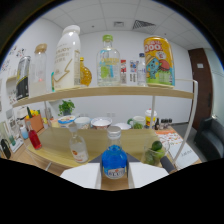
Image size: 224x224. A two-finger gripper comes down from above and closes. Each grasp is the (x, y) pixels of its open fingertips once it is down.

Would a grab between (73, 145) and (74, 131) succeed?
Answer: Yes

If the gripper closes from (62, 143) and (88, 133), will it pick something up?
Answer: Yes

